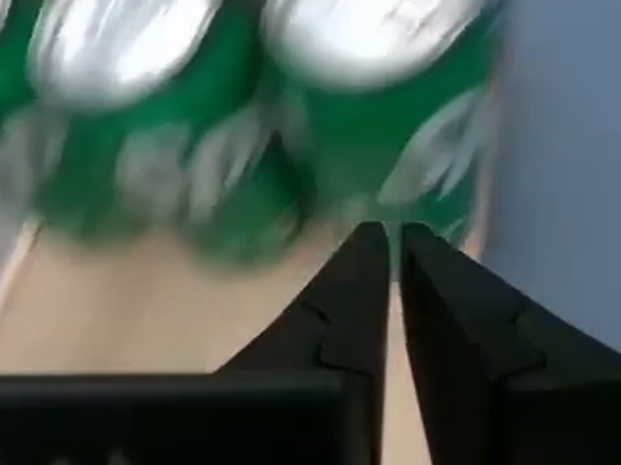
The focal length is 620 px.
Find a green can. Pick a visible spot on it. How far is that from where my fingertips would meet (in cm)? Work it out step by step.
Where the fingertips would meet: pixel (390, 250), depth: about 11.0 cm
Green can: pixel (380, 16), depth: about 15.7 cm
Ahead = object depth - fingertip depth = 15.7 - 11.0 = 4.7 cm
Right of the fingertips: about 0.2 cm
Down from the fingertips: about -5.1 cm
Distance = sqrt(ahead^2 + right^2 + down^2) = sqrt(4.7^2 + 0.2^2 + (-5.1)^2) = 6.9 cm
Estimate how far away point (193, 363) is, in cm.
24.0
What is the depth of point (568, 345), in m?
0.063
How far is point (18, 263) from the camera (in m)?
0.276
